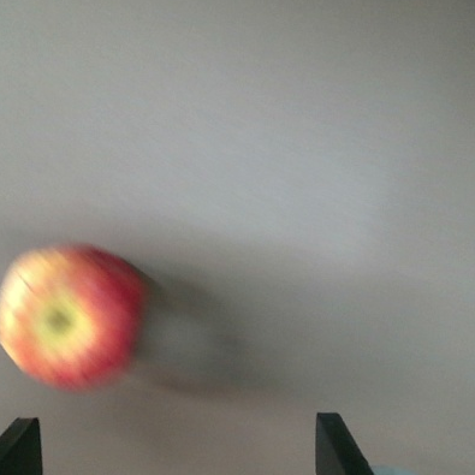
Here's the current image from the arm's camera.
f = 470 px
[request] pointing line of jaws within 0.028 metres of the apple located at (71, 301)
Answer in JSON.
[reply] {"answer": false}
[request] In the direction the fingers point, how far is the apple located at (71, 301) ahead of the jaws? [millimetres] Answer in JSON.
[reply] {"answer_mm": 51}
